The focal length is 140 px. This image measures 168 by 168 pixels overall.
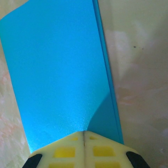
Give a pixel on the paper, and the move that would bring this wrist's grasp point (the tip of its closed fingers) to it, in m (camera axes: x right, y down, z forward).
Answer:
[59,70], offset (-0.016, -0.046, -0.004)

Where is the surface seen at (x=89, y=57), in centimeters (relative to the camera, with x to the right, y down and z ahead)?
(0.3, -1.4, 7.5)

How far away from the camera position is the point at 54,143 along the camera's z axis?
0.073m

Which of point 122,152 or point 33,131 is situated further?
point 33,131

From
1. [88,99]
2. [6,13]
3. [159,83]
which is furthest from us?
[6,13]

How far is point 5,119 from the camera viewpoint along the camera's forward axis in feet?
0.550

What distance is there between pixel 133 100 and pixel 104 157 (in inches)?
1.20

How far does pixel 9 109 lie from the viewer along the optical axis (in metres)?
0.154

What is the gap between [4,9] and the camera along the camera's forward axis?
11.4 centimetres

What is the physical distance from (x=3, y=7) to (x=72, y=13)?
78mm

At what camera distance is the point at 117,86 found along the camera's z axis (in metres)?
0.073

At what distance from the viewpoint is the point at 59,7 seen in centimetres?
8.0

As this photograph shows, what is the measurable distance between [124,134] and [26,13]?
104 mm

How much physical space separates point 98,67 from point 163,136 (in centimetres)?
4.6

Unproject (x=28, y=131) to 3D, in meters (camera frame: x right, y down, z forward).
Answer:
(-0.055, 0.048, 0.134)

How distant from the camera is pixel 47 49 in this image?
9.1 cm

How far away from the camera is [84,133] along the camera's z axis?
0.277 ft

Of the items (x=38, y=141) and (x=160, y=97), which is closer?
(x=160, y=97)
